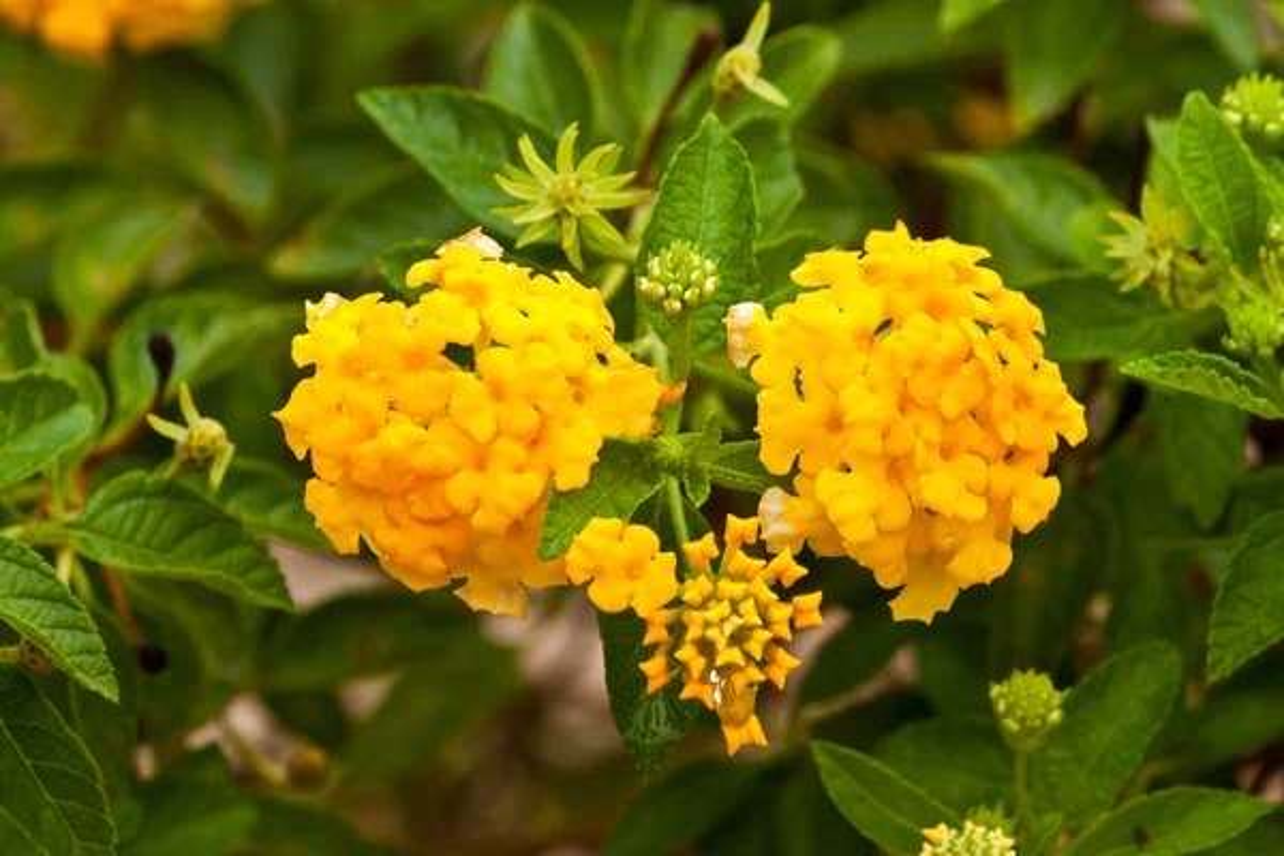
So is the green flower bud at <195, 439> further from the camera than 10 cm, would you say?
yes
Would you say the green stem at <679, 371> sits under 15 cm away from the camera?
no
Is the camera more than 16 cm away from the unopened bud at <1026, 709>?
yes
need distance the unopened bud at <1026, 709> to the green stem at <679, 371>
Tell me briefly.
Best guess: 6.0 cm.
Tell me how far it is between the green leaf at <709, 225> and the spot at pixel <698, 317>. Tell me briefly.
Approximately 1.1 cm.
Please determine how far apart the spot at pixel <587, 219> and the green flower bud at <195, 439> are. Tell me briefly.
Somewhere around 5.6 cm.
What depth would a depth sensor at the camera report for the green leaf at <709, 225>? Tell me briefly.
The green leaf at <709, 225> sits about 31.8 cm away.
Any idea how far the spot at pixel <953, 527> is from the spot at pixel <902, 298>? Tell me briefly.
Approximately 2.6 cm.
